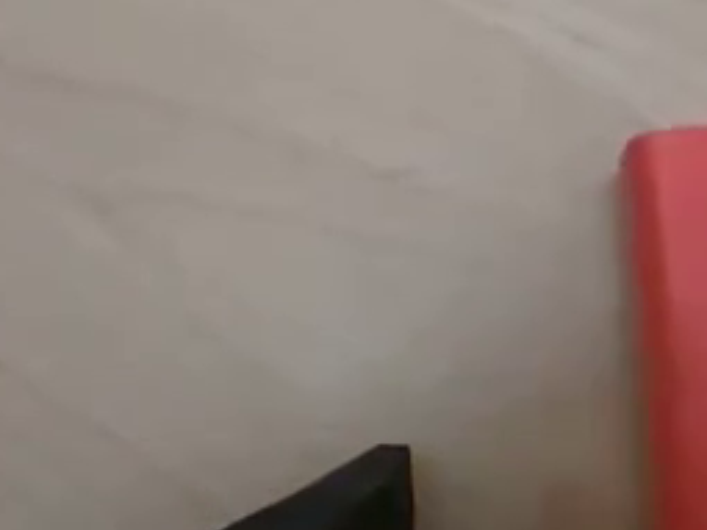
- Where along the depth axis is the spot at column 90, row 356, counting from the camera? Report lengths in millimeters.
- 119 millimetres
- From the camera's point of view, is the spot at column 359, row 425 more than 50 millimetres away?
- Yes
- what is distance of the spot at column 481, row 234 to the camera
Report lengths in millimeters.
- 113 millimetres
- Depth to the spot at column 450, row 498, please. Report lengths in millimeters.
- 108 millimetres
